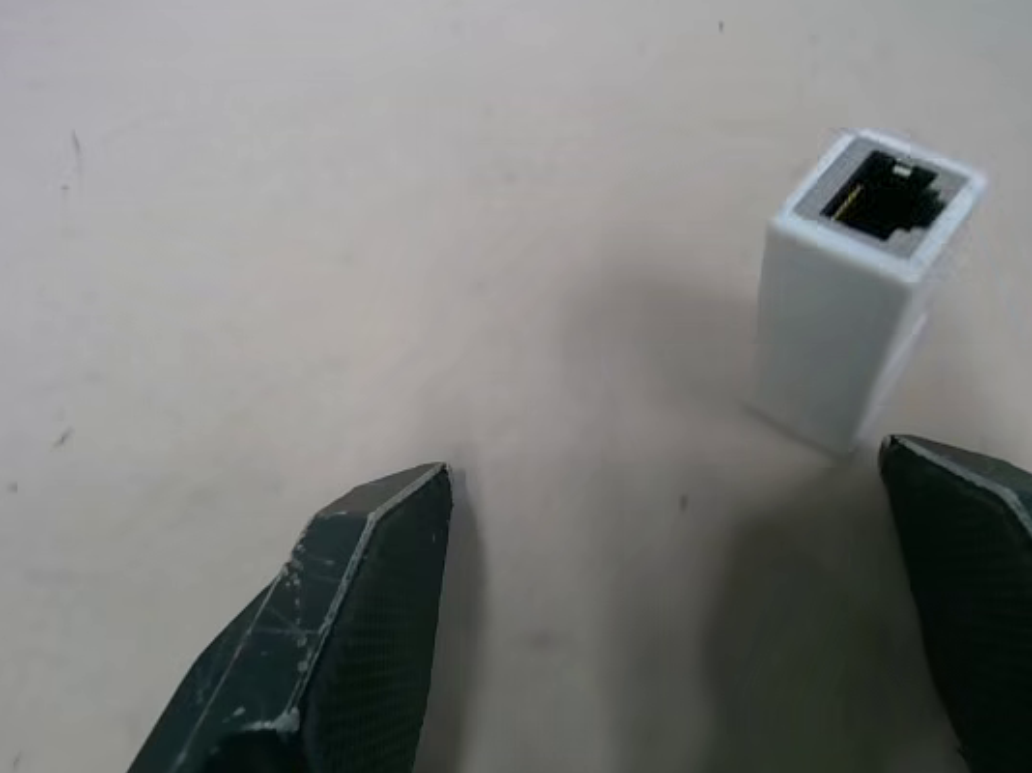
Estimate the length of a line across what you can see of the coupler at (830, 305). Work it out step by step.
Real size ≈ 3.9 cm
Opposite edges: (776, 426), (905, 143)
Apparent size = √((905 − 776)² + (426 − 143)²) = 311 px
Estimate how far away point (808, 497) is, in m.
0.10
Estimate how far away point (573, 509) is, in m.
0.10
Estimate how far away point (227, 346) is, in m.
0.12
